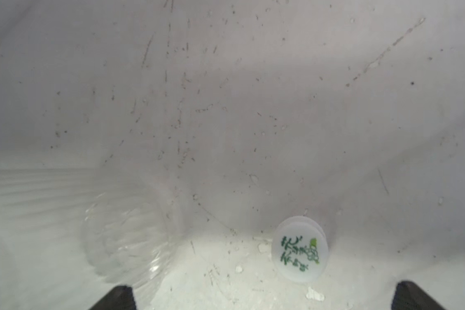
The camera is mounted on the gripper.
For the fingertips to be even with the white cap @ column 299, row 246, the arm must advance 4.4 cm.
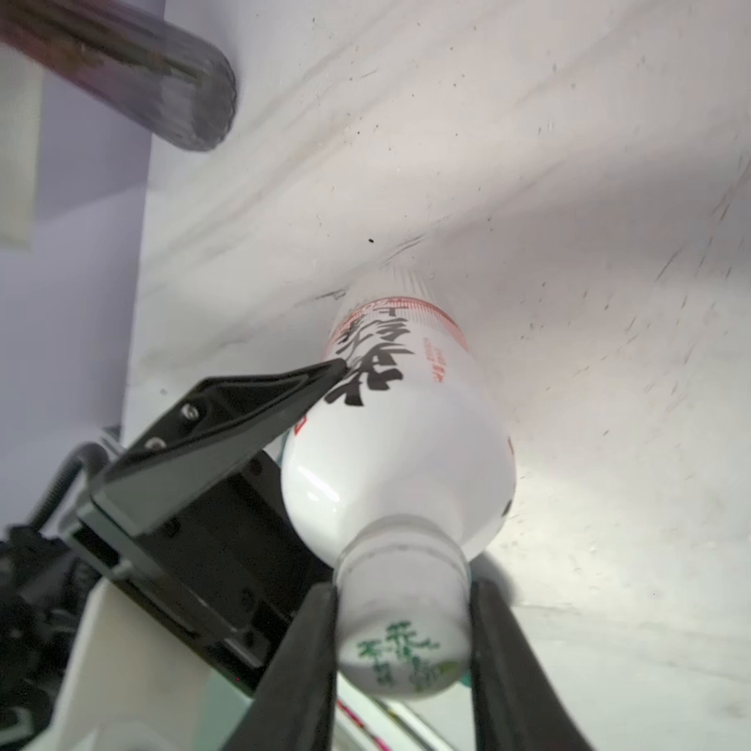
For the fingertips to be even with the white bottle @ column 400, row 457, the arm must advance 3.0 cm.
